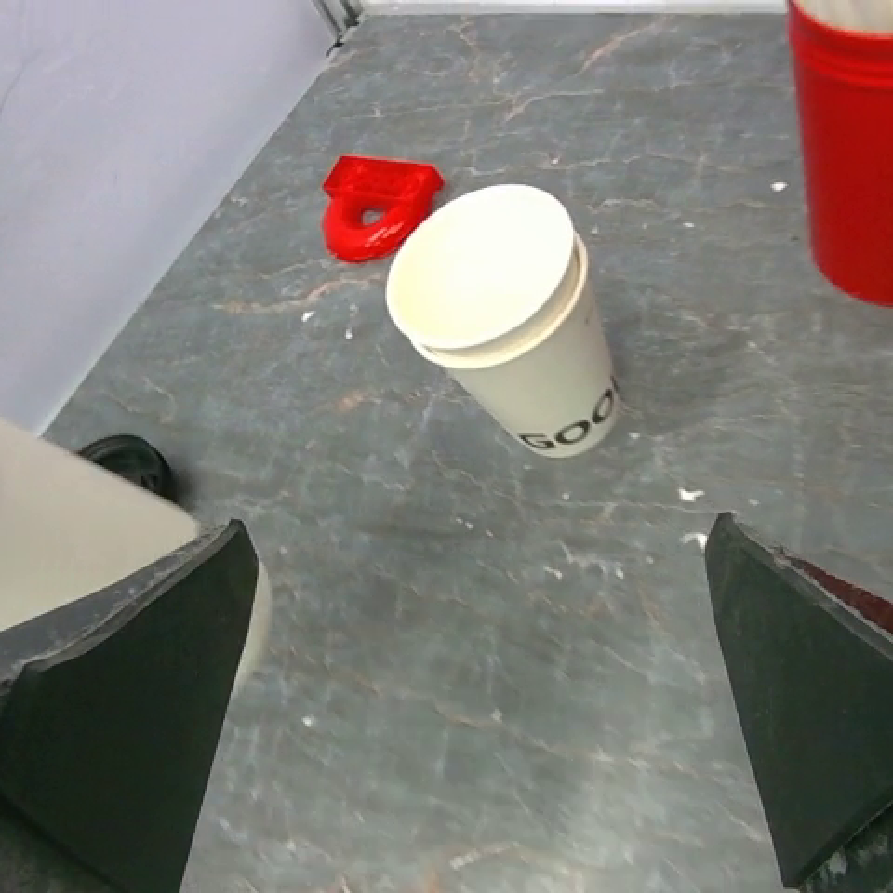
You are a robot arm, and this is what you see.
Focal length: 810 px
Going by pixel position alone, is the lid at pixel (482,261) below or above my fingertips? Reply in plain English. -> The lid at pixel (482,261) appears above the fingertips in the image.
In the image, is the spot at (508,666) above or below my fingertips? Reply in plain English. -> The spot at (508,666) appears below the fingertips in the image.
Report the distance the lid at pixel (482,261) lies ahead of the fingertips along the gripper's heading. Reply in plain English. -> Close to 20.3 cm.
